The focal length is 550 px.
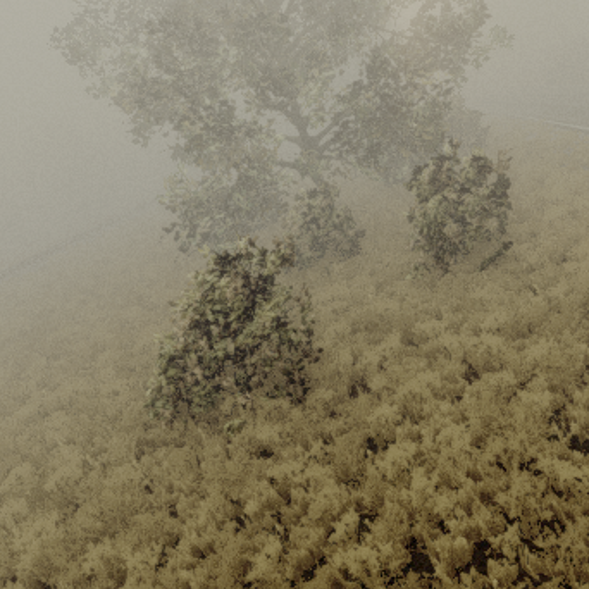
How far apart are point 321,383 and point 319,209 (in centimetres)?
831

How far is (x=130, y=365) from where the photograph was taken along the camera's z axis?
1520 centimetres

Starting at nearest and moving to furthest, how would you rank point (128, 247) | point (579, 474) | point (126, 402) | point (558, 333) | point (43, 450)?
1. point (579, 474)
2. point (558, 333)
3. point (43, 450)
4. point (126, 402)
5. point (128, 247)

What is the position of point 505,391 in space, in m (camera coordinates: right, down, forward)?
(3.36, 1.52, 8.53)

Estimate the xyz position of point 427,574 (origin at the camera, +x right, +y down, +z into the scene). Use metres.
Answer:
(1.50, 3.06, 6.16)

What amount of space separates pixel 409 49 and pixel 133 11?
11.2 metres

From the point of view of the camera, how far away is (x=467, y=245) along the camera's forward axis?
12.7m

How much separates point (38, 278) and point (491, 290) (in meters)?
29.3

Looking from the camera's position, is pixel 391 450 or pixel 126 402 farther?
pixel 126 402

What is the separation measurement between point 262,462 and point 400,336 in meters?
3.61

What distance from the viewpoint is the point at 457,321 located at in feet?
36.0

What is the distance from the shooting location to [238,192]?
20.6m

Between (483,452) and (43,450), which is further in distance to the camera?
(43,450)

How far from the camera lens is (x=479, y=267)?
12.8 meters

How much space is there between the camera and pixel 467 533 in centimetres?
635

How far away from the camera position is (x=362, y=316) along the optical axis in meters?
12.2

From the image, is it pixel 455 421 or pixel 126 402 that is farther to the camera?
pixel 126 402

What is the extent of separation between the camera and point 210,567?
7136 mm

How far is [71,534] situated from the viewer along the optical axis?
8486 millimetres

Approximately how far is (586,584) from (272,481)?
469 centimetres

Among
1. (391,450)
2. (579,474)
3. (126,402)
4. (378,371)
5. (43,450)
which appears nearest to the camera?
(579,474)

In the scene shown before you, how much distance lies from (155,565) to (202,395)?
3.04 metres

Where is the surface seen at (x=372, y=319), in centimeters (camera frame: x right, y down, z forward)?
(176, 52, 1198)
